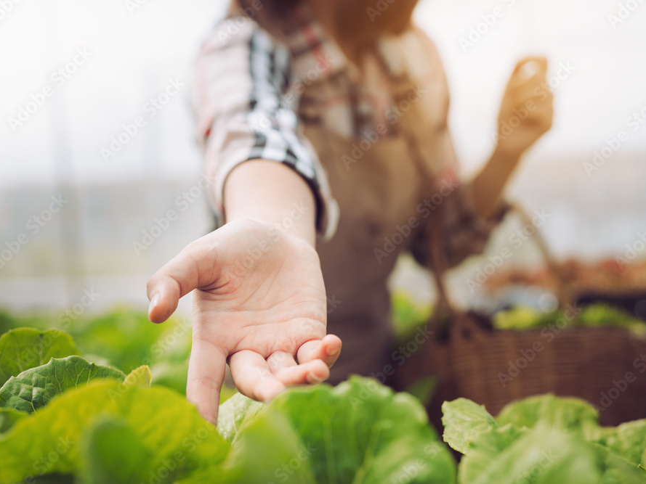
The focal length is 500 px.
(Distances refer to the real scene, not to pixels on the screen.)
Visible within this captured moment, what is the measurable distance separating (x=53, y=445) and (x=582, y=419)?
0.37 metres

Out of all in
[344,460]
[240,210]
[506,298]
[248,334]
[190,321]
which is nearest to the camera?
[344,460]

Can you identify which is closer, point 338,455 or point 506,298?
point 338,455

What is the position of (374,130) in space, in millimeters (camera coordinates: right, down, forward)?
(107, -231, 1023)

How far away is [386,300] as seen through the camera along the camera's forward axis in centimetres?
119

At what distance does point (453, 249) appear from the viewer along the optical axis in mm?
1162

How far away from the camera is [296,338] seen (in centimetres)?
37

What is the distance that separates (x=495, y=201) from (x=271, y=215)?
0.73m

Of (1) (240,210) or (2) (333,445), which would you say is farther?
(1) (240,210)

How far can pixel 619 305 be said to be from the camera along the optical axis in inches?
86.7

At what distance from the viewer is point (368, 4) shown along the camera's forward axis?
101cm

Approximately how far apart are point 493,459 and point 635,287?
2407 mm

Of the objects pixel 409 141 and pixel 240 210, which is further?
pixel 409 141

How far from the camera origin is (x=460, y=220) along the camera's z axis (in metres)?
1.12

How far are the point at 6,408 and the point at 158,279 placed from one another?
0.36 feet

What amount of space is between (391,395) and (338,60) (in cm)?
81

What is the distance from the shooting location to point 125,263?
291 centimetres

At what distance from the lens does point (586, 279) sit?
230 cm

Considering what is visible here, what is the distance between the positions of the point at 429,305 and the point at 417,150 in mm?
808

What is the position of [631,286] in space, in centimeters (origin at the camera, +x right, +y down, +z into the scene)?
(141, 21, 224)

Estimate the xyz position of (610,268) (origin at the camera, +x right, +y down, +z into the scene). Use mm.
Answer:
(1356, 127, 2313)

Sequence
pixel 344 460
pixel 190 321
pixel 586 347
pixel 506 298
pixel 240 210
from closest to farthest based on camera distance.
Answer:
pixel 344 460 → pixel 240 210 → pixel 586 347 → pixel 190 321 → pixel 506 298

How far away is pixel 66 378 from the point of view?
32 centimetres
